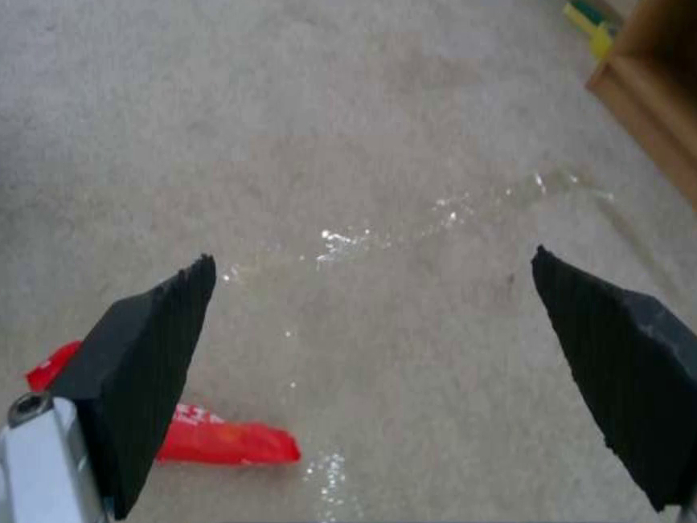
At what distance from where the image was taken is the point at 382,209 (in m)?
0.550

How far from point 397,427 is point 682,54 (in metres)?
1.005

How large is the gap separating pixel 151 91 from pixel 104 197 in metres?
0.155

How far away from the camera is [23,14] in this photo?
1.811 feet

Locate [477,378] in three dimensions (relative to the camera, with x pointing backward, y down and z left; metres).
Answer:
(-0.459, 0.104, -0.151)

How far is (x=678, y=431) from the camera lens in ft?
0.247

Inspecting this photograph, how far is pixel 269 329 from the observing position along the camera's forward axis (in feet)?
1.383

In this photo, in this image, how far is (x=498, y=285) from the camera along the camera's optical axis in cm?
53.9

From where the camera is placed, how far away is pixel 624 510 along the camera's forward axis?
0.428 meters

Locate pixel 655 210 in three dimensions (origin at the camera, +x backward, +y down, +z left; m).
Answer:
(-0.729, -0.070, -0.570)

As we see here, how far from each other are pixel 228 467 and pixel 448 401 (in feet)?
0.780

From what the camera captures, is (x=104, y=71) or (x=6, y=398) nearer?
(x=6, y=398)

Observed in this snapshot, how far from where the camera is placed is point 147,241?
17.06 inches

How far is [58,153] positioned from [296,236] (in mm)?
286

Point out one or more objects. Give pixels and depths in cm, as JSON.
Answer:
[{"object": "wrapper", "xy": [216, 439], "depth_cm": 32.6}]

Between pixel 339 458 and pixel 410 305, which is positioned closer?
pixel 339 458

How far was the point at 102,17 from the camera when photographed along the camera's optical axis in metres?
0.590

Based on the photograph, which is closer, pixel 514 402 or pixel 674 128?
pixel 514 402
